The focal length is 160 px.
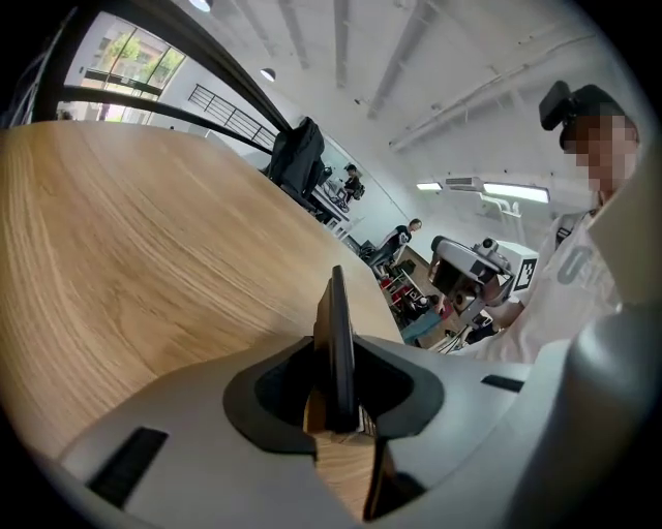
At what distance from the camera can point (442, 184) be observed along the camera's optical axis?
3.175 m

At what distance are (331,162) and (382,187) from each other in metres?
2.086

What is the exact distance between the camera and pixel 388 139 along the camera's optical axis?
4.392 meters

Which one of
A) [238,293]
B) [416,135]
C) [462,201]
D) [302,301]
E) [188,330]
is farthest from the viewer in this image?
[462,201]

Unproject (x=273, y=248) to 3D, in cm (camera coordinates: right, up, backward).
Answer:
(-8.9, 2.1, -24.2)

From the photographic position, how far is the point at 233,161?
1.239 feet

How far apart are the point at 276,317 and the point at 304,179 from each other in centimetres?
125.8

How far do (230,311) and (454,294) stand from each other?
0.322m

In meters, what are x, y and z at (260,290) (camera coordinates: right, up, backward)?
(-0.077, -0.032, -0.165)

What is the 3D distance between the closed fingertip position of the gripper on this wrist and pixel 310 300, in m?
0.118

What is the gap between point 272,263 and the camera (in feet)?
0.703

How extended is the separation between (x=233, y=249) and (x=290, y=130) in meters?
1.140

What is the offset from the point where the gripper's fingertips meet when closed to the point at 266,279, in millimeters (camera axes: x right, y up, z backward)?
(-85, 32, -75)

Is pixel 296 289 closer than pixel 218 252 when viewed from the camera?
No

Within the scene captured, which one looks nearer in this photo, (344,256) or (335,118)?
(344,256)

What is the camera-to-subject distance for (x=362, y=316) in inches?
12.20

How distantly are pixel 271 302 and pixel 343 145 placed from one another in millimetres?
6130

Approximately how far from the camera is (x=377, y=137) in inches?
174.20

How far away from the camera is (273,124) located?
0.727 m

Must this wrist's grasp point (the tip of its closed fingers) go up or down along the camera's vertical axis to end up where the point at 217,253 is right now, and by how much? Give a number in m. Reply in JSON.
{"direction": "up", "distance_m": 0.062}

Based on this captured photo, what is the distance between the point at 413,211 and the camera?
18.107ft

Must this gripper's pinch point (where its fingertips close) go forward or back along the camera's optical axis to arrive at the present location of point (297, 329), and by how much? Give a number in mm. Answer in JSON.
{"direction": "forward", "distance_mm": 57}

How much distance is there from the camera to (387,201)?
17.972 ft

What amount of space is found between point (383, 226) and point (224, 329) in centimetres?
640.6

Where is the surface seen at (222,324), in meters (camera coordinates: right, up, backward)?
(-0.087, -0.052, -0.109)

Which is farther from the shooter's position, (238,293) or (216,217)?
(216,217)

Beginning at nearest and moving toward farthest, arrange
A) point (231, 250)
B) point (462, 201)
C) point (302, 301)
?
point (231, 250), point (302, 301), point (462, 201)
